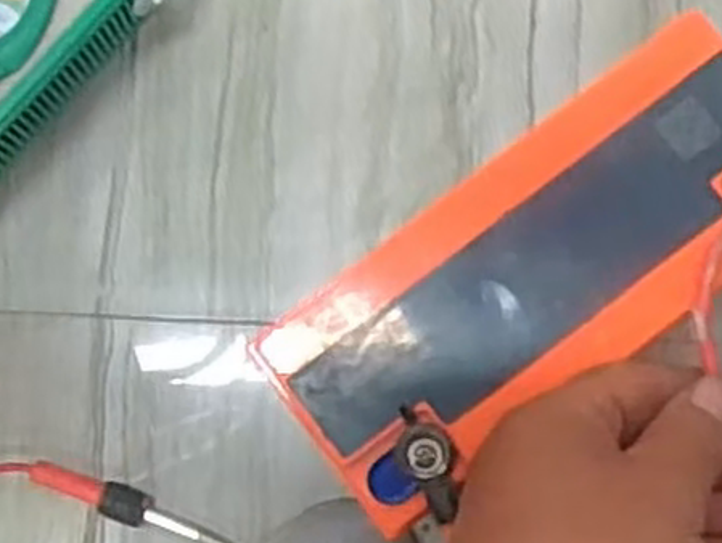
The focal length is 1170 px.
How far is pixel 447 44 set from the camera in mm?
575

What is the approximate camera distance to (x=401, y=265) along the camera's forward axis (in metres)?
0.38

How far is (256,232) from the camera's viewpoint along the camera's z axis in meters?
0.57

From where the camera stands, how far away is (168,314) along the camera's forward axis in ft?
1.85

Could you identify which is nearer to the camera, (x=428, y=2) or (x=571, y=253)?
(x=571, y=253)

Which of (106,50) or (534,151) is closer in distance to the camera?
(534,151)

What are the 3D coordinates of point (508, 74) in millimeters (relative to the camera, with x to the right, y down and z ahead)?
(71, -96, 573)

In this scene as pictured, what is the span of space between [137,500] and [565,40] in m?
0.30

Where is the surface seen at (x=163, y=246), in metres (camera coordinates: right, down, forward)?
(-0.097, -0.012, 0.569)

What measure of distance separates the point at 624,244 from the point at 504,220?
0.04 m

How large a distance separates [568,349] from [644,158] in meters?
0.07

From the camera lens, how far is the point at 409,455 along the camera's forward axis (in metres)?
0.37

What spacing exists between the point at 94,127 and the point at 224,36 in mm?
79

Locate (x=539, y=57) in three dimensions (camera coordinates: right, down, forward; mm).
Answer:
(86, -104, 574)

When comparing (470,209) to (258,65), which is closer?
(470,209)

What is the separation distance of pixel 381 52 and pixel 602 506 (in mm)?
317

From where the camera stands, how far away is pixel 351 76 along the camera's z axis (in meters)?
0.57

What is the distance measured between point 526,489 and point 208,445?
0.870 feet

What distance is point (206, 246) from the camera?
1.863 ft

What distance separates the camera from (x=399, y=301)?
1.240 feet

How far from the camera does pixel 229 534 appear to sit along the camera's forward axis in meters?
0.55
